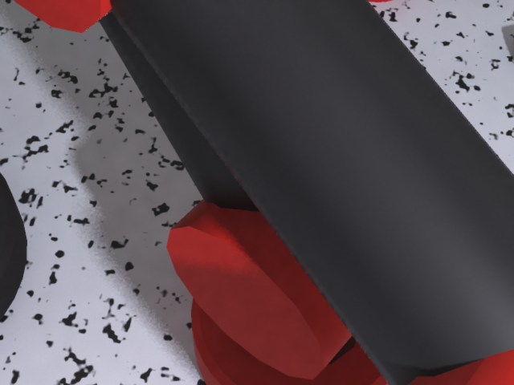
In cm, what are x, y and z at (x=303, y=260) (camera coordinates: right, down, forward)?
(1.3, 1.9, 23.8)

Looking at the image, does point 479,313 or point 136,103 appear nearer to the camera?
point 479,313

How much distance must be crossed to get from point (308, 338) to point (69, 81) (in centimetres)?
29.8

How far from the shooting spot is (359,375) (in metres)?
0.404

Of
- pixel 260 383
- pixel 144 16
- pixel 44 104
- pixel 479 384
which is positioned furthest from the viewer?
pixel 44 104

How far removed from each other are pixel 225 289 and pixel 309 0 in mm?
148

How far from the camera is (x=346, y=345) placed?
40.1 centimetres

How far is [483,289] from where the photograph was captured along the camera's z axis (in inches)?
8.25

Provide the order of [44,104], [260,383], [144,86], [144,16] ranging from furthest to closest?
1. [44,104]
2. [260,383]
3. [144,86]
4. [144,16]

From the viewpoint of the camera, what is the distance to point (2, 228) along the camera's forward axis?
17.57 inches

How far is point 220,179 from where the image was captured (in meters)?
0.316

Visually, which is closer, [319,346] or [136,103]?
[319,346]

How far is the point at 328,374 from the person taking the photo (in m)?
0.404

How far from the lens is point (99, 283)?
1.536 ft

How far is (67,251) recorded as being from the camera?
479mm

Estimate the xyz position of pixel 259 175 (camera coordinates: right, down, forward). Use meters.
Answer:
(0.001, -0.005, 0.236)

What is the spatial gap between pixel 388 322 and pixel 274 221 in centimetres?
4.5

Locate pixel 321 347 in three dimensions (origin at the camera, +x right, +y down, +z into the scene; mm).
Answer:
(24, 58, 318)

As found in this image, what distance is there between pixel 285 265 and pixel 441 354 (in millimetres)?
104

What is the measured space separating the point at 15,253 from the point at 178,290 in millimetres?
89

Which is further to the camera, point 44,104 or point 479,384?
point 44,104

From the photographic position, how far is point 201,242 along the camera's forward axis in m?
0.328

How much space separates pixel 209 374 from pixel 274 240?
127mm
